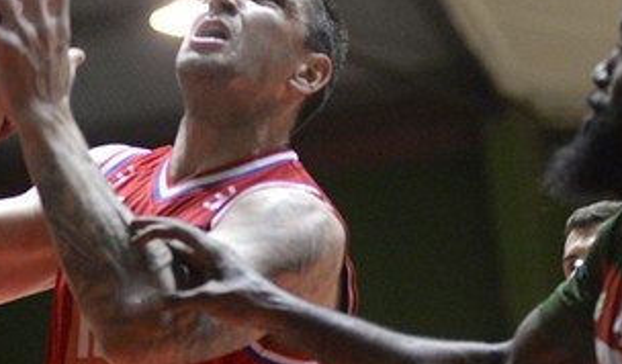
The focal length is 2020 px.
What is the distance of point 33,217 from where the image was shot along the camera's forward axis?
5.06 metres

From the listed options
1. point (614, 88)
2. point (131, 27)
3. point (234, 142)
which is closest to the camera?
point (614, 88)

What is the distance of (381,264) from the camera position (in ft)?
71.6

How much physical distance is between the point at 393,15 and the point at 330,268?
15.7 metres

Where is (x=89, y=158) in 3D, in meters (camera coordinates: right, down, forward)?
(-0.45, -0.05, 4.09)

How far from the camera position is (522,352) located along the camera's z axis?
3922 mm

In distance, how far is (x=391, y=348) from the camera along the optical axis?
3822mm

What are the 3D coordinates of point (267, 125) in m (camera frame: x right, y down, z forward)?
(-0.11, -0.14, 4.96)

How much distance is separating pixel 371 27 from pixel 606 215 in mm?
14478

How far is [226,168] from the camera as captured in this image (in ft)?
15.8

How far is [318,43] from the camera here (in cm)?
512

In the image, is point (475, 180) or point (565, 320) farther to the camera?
point (475, 180)

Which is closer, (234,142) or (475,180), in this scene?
(234,142)

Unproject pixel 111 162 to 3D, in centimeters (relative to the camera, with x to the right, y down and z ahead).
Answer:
(-51, -5, 519)

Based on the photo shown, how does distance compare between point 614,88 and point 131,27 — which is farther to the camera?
point 131,27

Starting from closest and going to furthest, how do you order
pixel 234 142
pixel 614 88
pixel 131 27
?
1. pixel 614 88
2. pixel 234 142
3. pixel 131 27

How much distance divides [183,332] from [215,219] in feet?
1.86

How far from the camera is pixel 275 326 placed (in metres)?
3.72

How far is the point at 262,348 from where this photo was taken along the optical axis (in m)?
4.58

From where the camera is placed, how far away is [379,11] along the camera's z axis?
2007 centimetres

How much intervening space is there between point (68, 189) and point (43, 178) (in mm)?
65

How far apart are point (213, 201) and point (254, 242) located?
1.16 feet

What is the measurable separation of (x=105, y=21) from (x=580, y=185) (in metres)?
17.0
